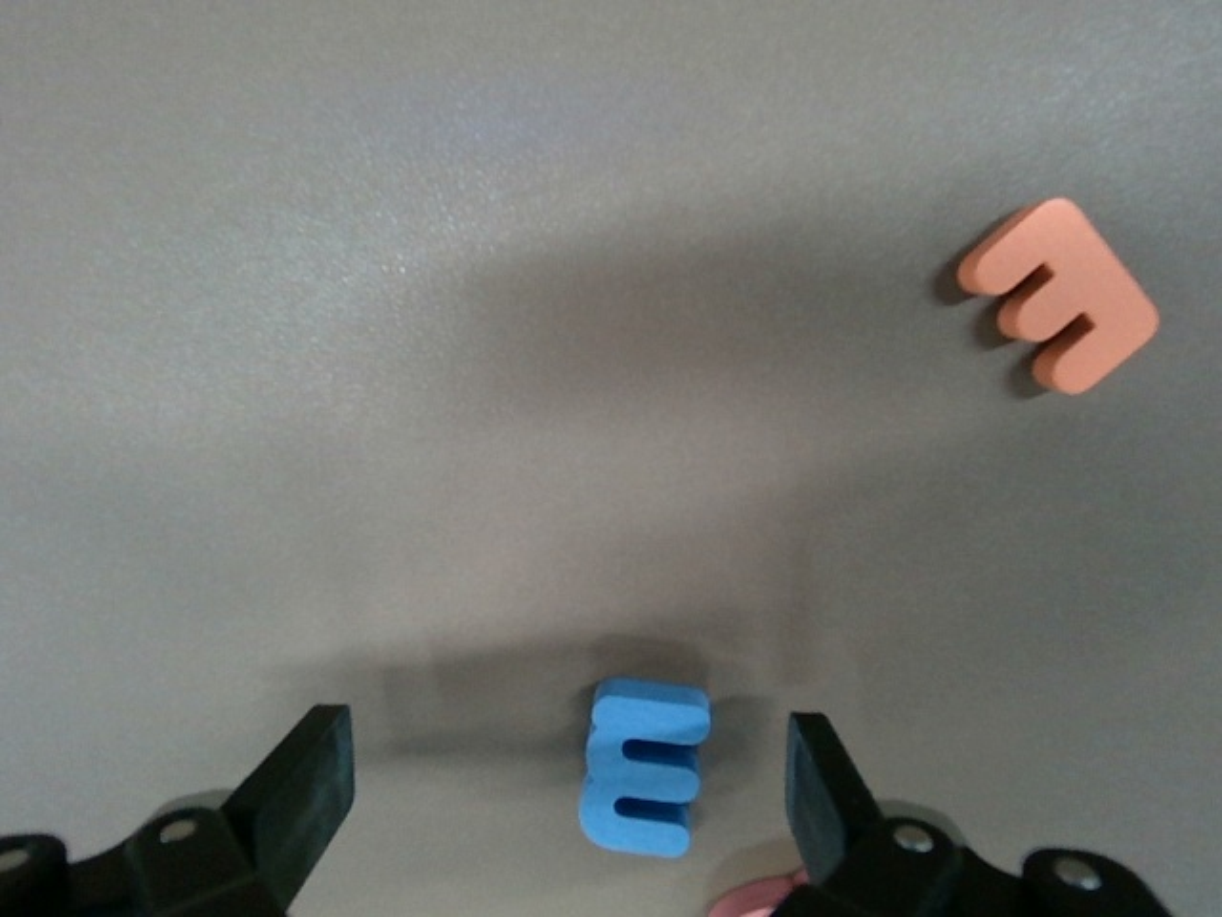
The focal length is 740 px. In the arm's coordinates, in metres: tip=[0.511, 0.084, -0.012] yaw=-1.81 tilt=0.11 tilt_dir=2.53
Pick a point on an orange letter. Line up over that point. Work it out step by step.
Orange letter: at (1075, 297)
Where the gripper would land: (570, 746)
Offset right in the image ≈ 0.093 m
Offset up in the image ≈ 0.096 m
Image right, in the arm's axes = (cos(yaw), sin(yaw)) = (cos(-1.81), sin(-1.81)) = (-0.237, -0.972)
Image up, in the arm's axes = (-sin(yaw), cos(yaw)) = (0.972, -0.237)
Move = offset right × image right + offset up × image up = 0.093 × (-0.237, -0.972) + 0.096 × (0.972, -0.237) = (0.071, -0.113) m
New position = tip + move = (0.511, 0.084) + (0.071, -0.113) = (0.582, -0.029) m
Length of the move = √(0.071² + (-0.113)²) = 0.133 m
Lined up to begin with (within 0.02 m)? 0.133 ≥ 0.02, so no
